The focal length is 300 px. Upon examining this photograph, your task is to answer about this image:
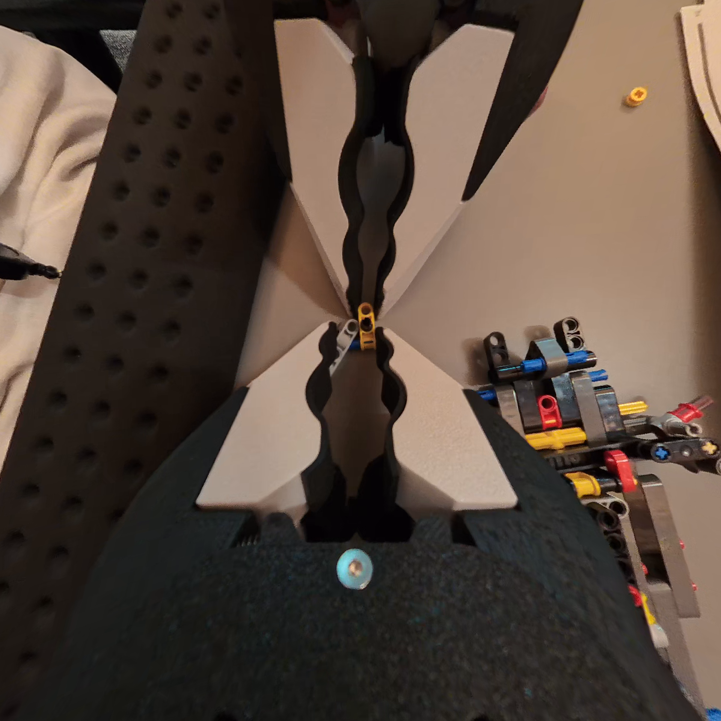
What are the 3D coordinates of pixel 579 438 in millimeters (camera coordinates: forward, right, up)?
(132, 95, -34)

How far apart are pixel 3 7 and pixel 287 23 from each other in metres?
0.332

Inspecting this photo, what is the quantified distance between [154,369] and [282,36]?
0.134 meters

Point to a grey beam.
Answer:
(344,341)

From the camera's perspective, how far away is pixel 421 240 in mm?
116

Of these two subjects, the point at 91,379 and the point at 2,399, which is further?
the point at 2,399

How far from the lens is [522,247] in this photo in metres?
0.155

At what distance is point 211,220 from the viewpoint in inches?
5.83

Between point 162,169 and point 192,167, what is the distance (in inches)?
0.63

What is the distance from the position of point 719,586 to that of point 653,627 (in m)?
0.056

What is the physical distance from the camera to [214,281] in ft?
0.479

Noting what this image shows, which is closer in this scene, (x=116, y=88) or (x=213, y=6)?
(x=213, y=6)

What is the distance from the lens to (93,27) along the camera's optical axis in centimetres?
23.6

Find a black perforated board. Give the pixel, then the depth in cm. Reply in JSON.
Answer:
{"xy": [136, 273], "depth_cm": 14.8}

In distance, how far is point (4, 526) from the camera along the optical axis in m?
0.139

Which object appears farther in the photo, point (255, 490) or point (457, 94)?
point (457, 94)

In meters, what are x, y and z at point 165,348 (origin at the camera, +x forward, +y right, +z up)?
(0.142, -0.092, 0.006)

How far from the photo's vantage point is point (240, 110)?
0.153 meters

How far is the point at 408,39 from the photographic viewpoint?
96mm

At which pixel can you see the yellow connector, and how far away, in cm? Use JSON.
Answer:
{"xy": [367, 325], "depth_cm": 15.3}
